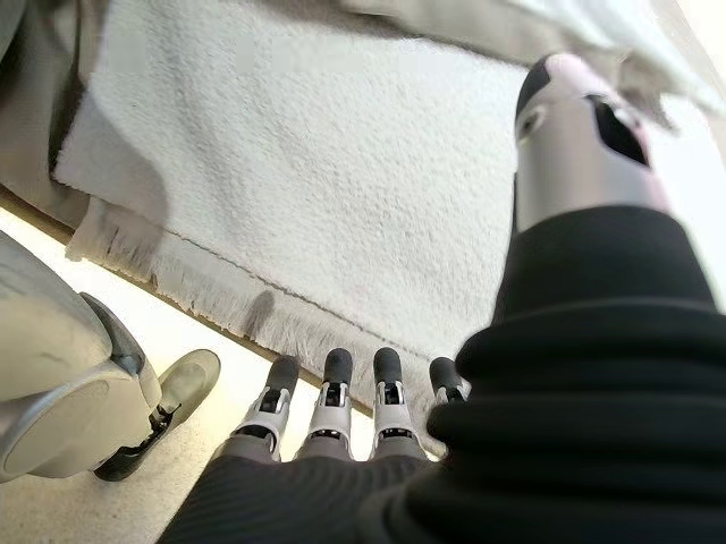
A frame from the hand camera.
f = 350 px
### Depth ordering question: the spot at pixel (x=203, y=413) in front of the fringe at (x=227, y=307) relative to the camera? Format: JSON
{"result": false}

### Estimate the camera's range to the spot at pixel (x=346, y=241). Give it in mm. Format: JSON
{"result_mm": 314}

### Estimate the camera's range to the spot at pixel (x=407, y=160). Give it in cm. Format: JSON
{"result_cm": 30.6}

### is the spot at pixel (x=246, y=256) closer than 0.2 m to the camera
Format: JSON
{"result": false}

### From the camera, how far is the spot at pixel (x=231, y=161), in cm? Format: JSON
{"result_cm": 30.1}

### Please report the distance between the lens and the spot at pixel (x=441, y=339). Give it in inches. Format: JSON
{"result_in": 13.0}

